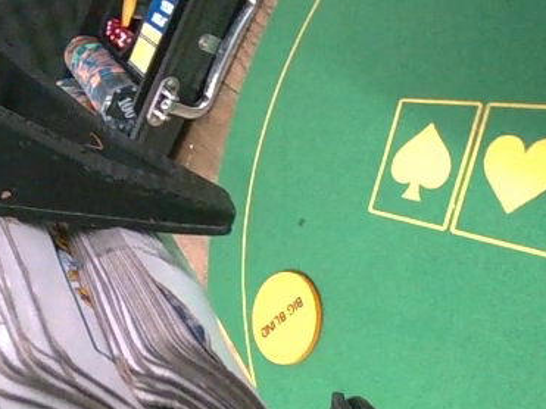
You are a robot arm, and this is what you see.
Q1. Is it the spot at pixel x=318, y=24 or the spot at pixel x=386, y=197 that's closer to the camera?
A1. spot at pixel x=386, y=197

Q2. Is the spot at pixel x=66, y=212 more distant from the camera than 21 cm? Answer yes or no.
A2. No.

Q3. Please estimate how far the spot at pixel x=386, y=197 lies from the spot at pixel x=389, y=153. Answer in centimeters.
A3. 2.1

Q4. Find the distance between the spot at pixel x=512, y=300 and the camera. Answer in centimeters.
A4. 22.3

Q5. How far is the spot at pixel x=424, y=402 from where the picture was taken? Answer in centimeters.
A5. 24.0

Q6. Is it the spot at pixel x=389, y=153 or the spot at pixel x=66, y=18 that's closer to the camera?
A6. spot at pixel x=389, y=153

